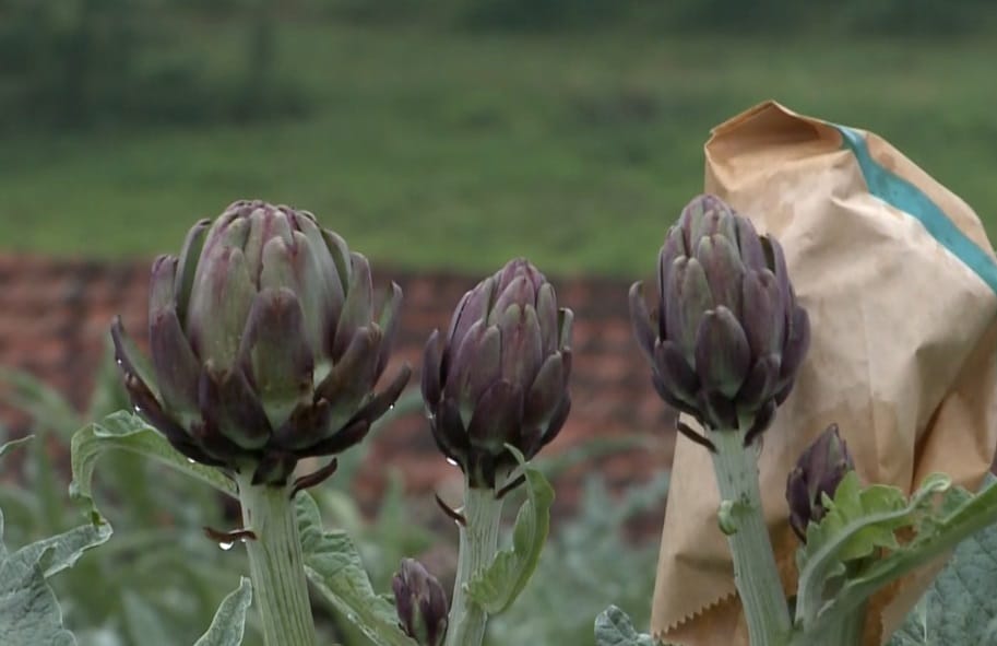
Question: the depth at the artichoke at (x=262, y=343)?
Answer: 922mm

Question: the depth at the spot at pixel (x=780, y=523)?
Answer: 999mm

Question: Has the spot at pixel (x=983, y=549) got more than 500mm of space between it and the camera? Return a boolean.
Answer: true

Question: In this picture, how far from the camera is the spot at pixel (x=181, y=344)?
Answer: 927mm

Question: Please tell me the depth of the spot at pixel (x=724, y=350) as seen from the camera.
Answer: 951mm

